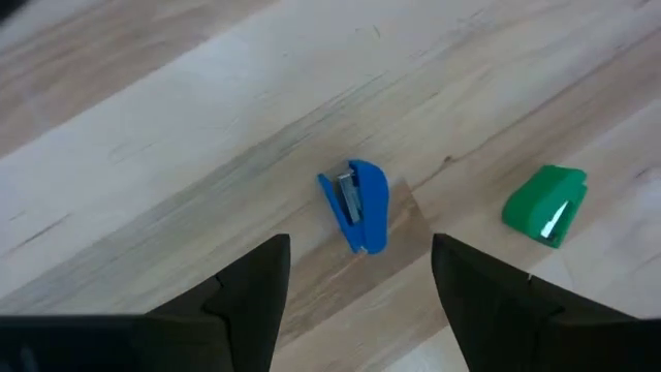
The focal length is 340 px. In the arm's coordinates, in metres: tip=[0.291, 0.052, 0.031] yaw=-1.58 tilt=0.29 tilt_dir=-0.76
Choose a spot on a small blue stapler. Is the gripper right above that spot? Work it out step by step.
Small blue stapler: at (358, 202)
Spot straight below the gripper: (343, 226)
Offset right in the image ≈ 0.007 m
Offset up in the image ≈ 0.009 m
Image right, in the arm's axes = (cos(yaw), sin(yaw)) = (cos(-1.58), sin(-1.58)) = (-0.009, -1.000)
Image up, in the arm's axes = (-sin(yaw), cos(yaw)) = (1.000, -0.009)
Move = offset right * image right + offset up * image up = 0.007 * (-0.009, -1.000) + 0.009 * (1.000, -0.009) = (0.009, -0.007) m
Target = tip + move = (0.291, 0.052) + (0.009, -0.007) = (0.300, 0.045) m
Length of the move = sqrt(0.009^2 + (-0.007)^2) = 0.011 m
Lined up (within 0.02 m)? 0.011 < 0.02, so yes
